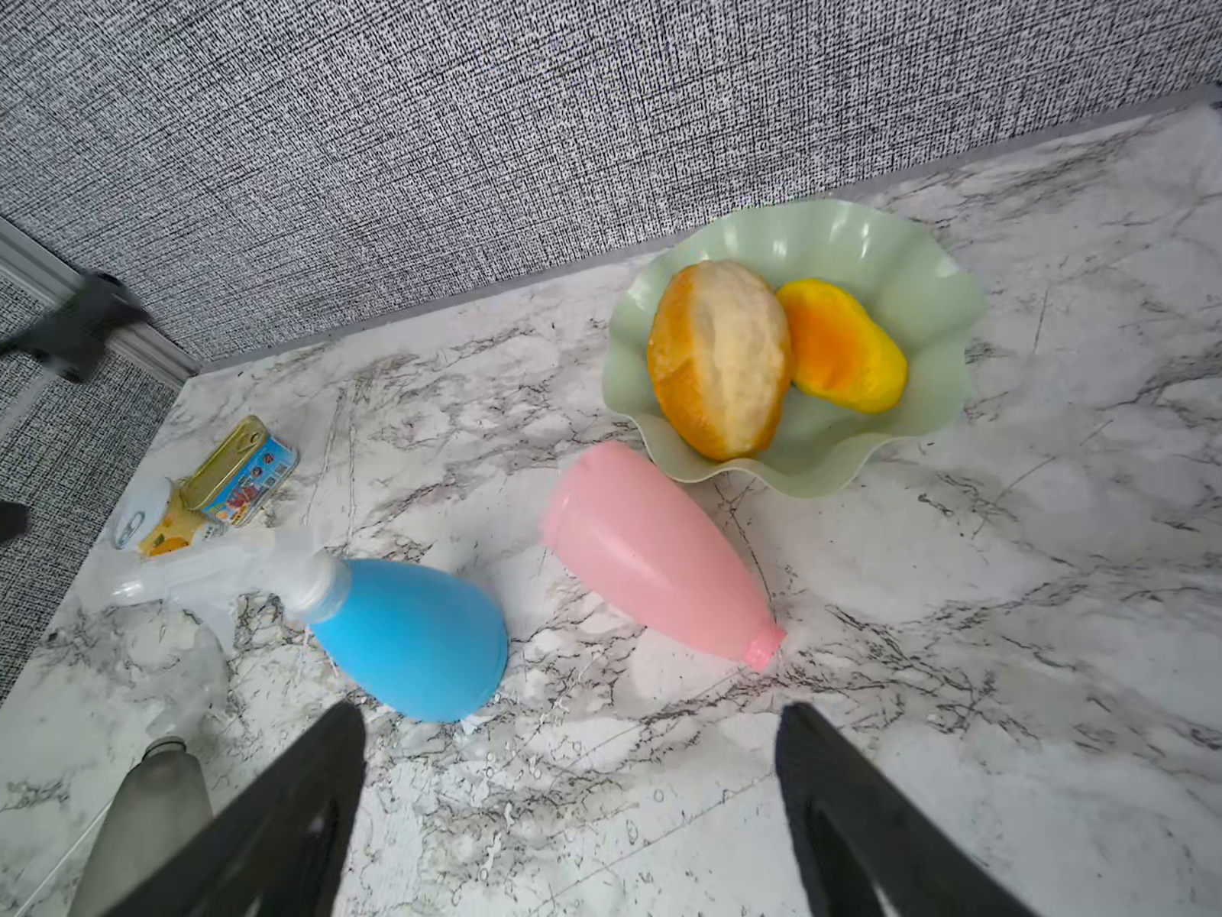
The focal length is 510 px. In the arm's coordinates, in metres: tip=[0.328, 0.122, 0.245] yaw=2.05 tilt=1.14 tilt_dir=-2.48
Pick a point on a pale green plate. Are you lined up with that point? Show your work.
Pale green plate: pixel (845, 243)
Going straight down, the gripper lands at: (739, 816)
Offset right in the picture ≈ 0.135 m
Offset up in the picture ≈ 0.308 m
Picture right, in the arm's axes = (cos(yaw), sin(yaw)) = (cos(2.05), sin(2.05)) = (-0.461, 0.887)
Picture up, in the arm's axes = (-sin(yaw), cos(yaw)) = (-0.887, -0.461)
Move = offset right * picture right + offset up * picture up = 0.135 * (-0.461, 0.887) + 0.308 * (-0.887, -0.461) = (-0.335, -0.022) m
New position = tip + move = (0.328, 0.122) + (-0.335, -0.022) = (-0.007, 0.100) m
Length of the move = sqrt((-0.335)^2 + (-0.022)^2) = 0.336 m
Lined up (within 0.02 m)? 0.336 >= 0.02, so no
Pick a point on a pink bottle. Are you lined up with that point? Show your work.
Pink bottle: pixel (635, 539)
Going straight down, the gripper lands at: (739, 816)
Offset right in the picture ≈ -0.025 m
Offset up in the picture ≈ 0.116 m
Picture right, in the arm's axes = (cos(yaw), sin(yaw)) = (cos(2.05), sin(2.05)) = (-0.461, 0.887)
Picture up, in the arm's axes = (-sin(yaw), cos(yaw)) = (-0.887, -0.461)
Move = offset right * picture right + offset up * picture up = -0.025 * (-0.461, 0.887) + 0.116 * (-0.887, -0.461) = (-0.091, -0.076) m
New position = tip + move = (0.328, 0.122) + (-0.091, -0.076) = (0.237, 0.046) m
Length of the move = sqrt((-0.091)^2 + (-0.076)^2) = 0.119 m
Lined up (within 0.02 m)? 0.119 >= 0.02, so no
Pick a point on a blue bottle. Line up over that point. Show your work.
Blue bottle: pixel (412, 635)
Going straight down, the gripper lands at: (739, 816)
Offset right in the picture ≈ -0.154 m
Offset up in the picture ≈ 0.075 m
Picture right, in the arm's axes = (cos(yaw), sin(yaw)) = (cos(2.05), sin(2.05)) = (-0.461, 0.887)
Picture up, in the arm's axes = (-sin(yaw), cos(yaw)) = (-0.887, -0.461)
Move = offset right * picture right + offset up * picture up = -0.154 * (-0.461, 0.887) + 0.075 * (-0.887, -0.461) = (0.004, -0.171) m
New position = tip + move = (0.328, 0.122) + (0.004, -0.171) = (0.332, -0.049) m
Length of the move = sqrt(0.004^2 + (-0.171)^2) = 0.171 m
Lined up to begin with (within 0.02 m)? 0.171 >= 0.02, so no
